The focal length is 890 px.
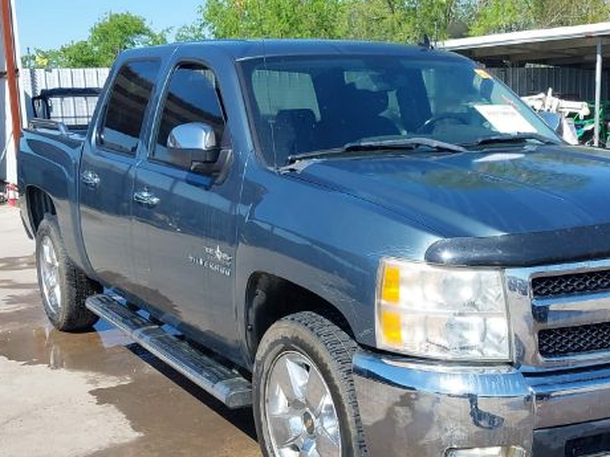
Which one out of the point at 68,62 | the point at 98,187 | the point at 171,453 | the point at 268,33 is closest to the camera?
the point at 171,453

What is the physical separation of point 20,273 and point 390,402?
25.3 feet

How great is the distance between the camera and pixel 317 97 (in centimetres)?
424

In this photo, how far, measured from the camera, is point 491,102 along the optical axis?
4.65 m

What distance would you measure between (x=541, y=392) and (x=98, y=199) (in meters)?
3.43

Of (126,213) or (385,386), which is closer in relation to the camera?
(385,386)

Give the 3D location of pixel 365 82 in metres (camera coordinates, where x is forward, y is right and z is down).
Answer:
(4.40, 0.30, -0.71)

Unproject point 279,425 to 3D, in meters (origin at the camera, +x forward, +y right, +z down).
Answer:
(3.67, -0.11, 0.82)

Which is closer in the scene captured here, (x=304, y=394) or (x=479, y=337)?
(x=479, y=337)

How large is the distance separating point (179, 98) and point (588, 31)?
17360 mm

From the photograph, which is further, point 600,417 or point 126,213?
point 126,213

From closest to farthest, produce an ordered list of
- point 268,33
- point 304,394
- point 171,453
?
point 304,394, point 171,453, point 268,33

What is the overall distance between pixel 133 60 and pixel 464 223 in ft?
10.5

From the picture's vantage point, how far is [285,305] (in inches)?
149

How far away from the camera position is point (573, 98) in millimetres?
27521

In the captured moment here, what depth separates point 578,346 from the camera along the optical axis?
2.89m

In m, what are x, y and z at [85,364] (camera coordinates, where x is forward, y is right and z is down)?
(6.21, -1.49, 0.93)

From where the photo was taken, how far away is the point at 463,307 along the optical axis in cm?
283

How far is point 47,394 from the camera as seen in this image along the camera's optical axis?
558 centimetres

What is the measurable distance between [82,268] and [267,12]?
93.3 ft

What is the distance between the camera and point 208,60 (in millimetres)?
4501

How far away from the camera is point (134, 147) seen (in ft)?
16.7

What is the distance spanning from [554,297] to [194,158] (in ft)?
5.98
